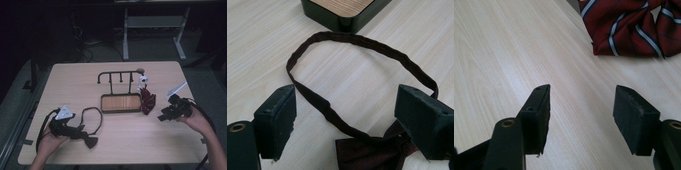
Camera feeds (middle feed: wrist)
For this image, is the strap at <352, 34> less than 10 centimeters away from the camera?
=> No.
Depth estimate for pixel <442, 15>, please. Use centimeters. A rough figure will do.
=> 23 centimeters.
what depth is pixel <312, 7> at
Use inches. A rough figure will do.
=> 8 inches.
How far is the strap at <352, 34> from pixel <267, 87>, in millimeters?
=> 124 millimeters.
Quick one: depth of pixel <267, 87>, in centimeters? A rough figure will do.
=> 17 centimeters.
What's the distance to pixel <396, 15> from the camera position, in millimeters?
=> 229 millimeters.
